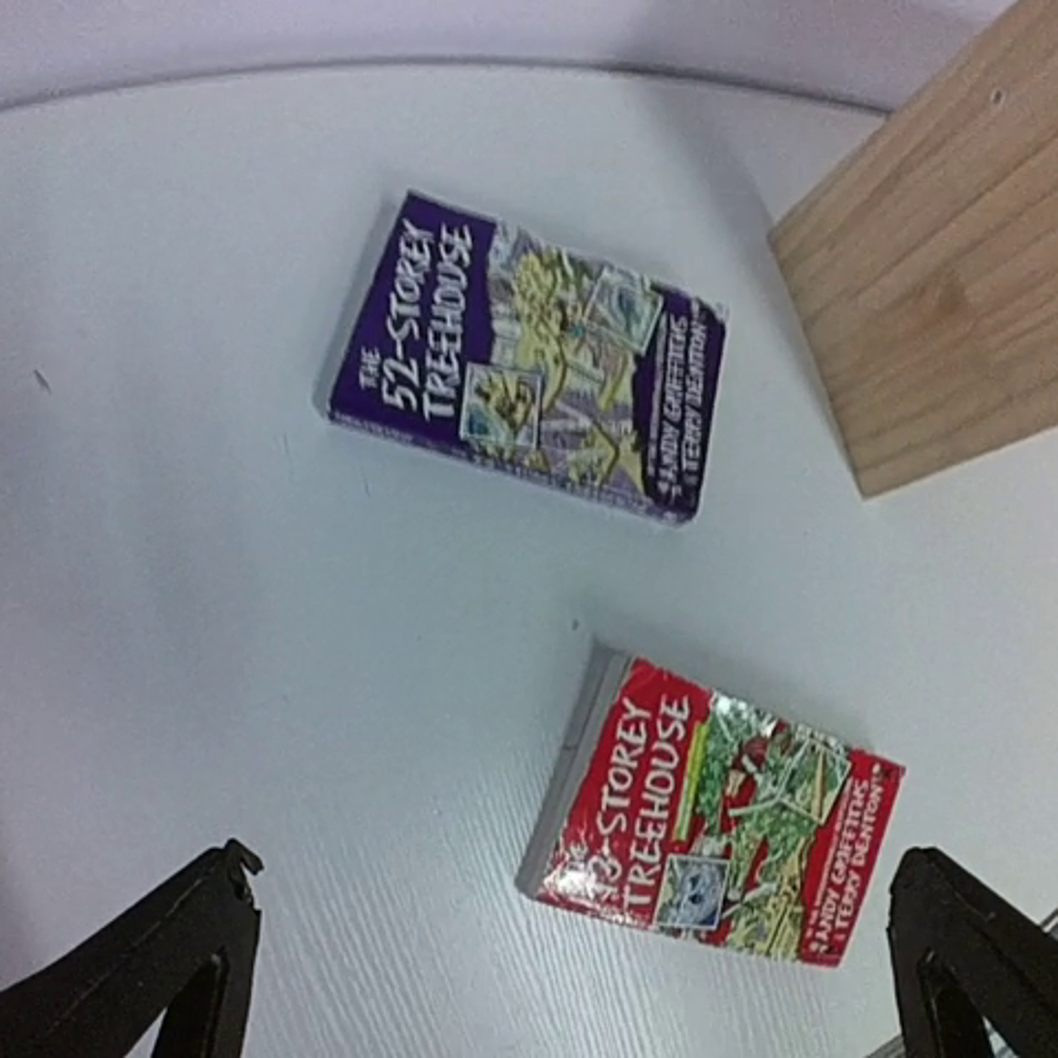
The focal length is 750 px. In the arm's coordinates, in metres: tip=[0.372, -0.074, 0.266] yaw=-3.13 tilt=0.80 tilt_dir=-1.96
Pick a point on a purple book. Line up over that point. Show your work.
Purple book: pixel (514, 353)
Spot straight below the gripper: (375, 775)
Offset right in the picture ≈ 0.055 m
Offset up in the picture ≈ 0.208 m
Picture right, in the arm's axes = (cos(yaw), sin(yaw)) = (cos(-3.13), sin(-3.13)) = (-1.000, -0.012)
Picture up, in the arm's axes = (-sin(yaw), cos(yaw)) = (0.012, -1.000)
Move = offset right · picture right + offset up · picture up = 0.055 · (-1.000, -0.012) + 0.208 · (0.012, -1.000) = (-0.053, -0.209) m
Target = tip + move = (0.372, -0.074) + (-0.053, -0.209) = (0.319, -0.283) m
Distance to move = √((-0.053)² + (-0.209)²) = 0.216 m
Already lined up (within 0.02 m)? 0.216 ≥ 0.02, so no
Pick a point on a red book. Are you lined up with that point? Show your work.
Red book: pixel (710, 821)
Spot straight below the gripper: (375, 775)
Offset right in the picture ≈ 0.167 m
Offset up in the picture ≈ -0.026 m
Picture right, in the arm's axes = (cos(yaw), sin(yaw)) = (cos(-3.13), sin(-3.13)) = (-1.000, -0.012)
Picture up, in the arm's axes = (-sin(yaw), cos(yaw)) = (0.012, -1.000)
Move = offset right · picture right + offset up · picture up = 0.167 · (-1.000, -0.012) + (-0.026) · (0.012, -1.000) = (-0.167, 0.024) m
Target = tip + move = (0.372, -0.074) + (-0.167, 0.024) = (0.205, -0.050) m
Distance to move = √((-0.167)² + 0.024²) = 0.169 m
Lined up (within 0.02 m)? 0.169 ≥ 0.02, so no
